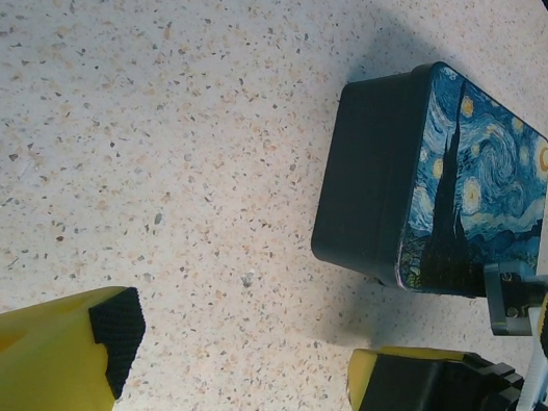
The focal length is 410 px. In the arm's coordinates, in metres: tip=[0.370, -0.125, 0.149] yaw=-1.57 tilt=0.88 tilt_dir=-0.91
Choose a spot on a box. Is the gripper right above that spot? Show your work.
Box: pixel (477, 193)
Where the gripper would land: (140, 235)
Error right in the picture ~ 0.178 m
Error up in the picture ~ 0.018 m
Picture right, in the arm's axes = (cos(yaw), sin(yaw)) = (cos(-1.57), sin(-1.57)) = (0.001, -1.000)
Picture up, in the arm's axes = (-sin(yaw), cos(yaw)) = (1.000, 0.001)
Move = error right * picture right + error up * picture up = 0.178 * (0.001, -1.000) + 0.018 * (1.000, 0.001) = (0.018, -0.178) m
New position = tip + move = (0.370, -0.125) + (0.018, -0.178) = (0.388, -0.303) m
Length of the move = sqrt(0.018**2 + (-0.178)**2) = 0.179 m
Lined up (within 0.02 m)? 0.179 >= 0.02, so no
